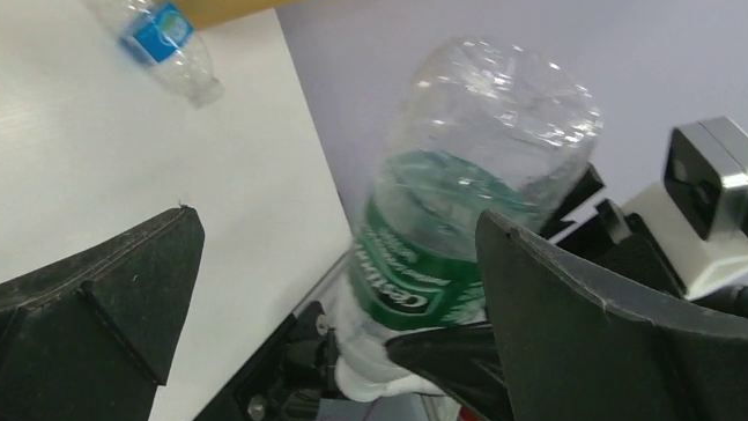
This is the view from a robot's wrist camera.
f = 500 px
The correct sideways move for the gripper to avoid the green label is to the left.
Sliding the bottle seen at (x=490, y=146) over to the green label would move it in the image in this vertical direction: down.
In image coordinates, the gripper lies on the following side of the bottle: left.
